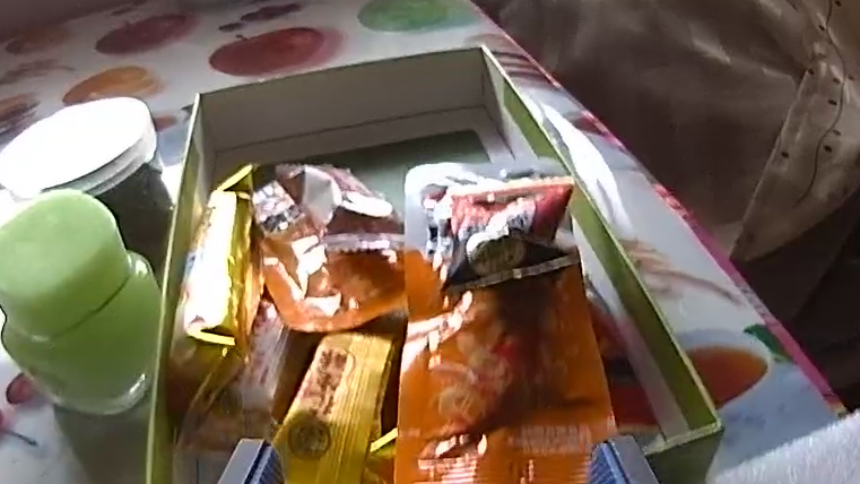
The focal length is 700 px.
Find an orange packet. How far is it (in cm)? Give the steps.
Pixel: (505, 392)
Edge pixels: (402, 373), (606, 383)
Apparent size = √((606 − 402)² + (383 − 373)²) = 204 px
True size ≈ 5.3 cm
Depth = focal length × true size / apparent size = 700 × 5.3 / 204 = 18.2 cm
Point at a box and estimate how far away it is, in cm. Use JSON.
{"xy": [387, 117], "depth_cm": 35.0}
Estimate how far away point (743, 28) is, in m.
0.567
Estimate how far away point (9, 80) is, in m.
0.492
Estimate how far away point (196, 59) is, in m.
0.464
